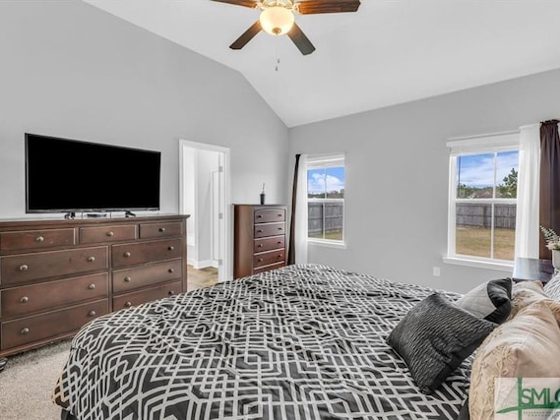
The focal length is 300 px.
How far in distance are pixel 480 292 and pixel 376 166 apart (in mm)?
3284

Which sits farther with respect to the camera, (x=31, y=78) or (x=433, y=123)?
(x=433, y=123)

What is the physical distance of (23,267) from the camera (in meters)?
2.32

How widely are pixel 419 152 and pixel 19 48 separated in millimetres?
4358

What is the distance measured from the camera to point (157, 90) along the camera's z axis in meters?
3.64

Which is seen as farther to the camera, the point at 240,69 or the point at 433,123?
the point at 240,69

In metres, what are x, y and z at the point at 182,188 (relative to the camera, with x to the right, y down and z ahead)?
(-1.24, -0.28, 3.87)

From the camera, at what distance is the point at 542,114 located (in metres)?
3.10

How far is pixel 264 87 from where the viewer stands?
4.76 m

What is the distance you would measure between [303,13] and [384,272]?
339cm

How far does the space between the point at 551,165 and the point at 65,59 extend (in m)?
4.86

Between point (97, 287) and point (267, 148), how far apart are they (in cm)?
326

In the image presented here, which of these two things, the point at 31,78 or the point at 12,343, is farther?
the point at 31,78

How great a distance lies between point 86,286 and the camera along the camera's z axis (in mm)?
2669

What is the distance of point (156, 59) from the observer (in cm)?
361

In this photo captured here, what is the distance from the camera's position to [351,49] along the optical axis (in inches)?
141

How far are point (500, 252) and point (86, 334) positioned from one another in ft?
13.4

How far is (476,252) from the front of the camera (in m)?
3.69

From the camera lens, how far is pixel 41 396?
199 cm

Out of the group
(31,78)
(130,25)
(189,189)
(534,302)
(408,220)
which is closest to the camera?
(534,302)

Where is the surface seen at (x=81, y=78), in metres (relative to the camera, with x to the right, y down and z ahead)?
(-1.99, -1.32, 3.03)

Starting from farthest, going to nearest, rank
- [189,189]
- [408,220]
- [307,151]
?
[189,189] > [307,151] > [408,220]

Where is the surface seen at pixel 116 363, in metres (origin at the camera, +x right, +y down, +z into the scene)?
(-0.63, 0.59, 1.16)
